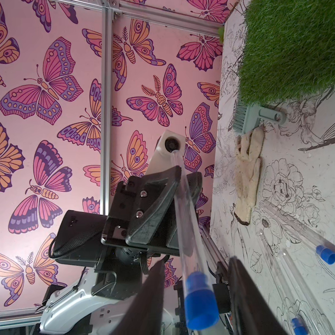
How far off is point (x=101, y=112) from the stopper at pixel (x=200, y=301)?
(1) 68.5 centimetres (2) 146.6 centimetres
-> 1
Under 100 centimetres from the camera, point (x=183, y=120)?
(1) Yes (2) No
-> 1
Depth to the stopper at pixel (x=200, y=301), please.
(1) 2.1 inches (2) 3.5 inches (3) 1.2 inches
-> 2
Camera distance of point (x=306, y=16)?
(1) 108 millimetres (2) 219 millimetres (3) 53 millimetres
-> 2
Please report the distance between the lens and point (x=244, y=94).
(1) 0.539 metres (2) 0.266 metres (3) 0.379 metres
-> 3
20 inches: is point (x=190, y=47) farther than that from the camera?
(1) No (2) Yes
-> 2
